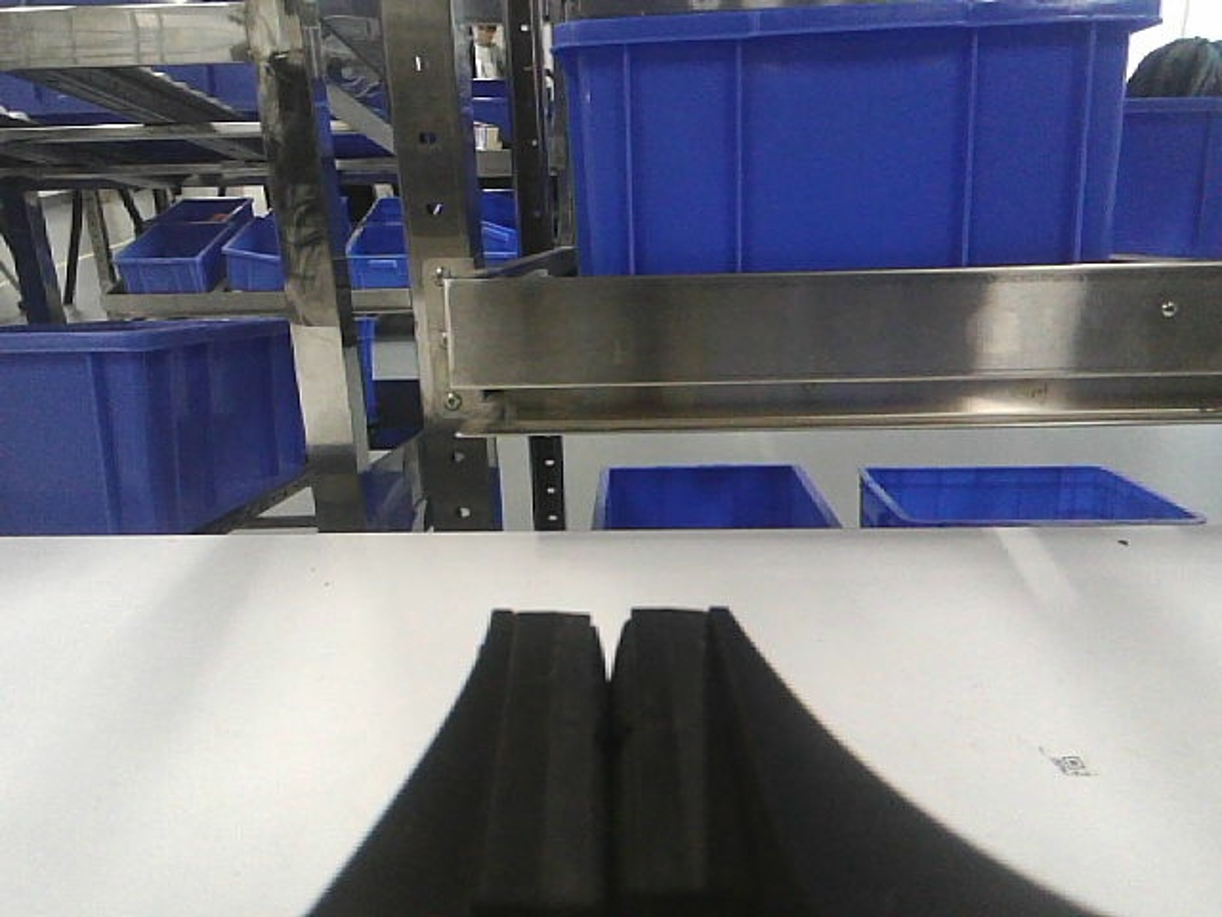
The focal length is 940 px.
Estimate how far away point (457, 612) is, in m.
0.545
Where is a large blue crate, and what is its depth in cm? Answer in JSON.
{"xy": [923, 132], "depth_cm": 57.0}
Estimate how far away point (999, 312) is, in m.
0.584
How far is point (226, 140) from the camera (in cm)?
103.0
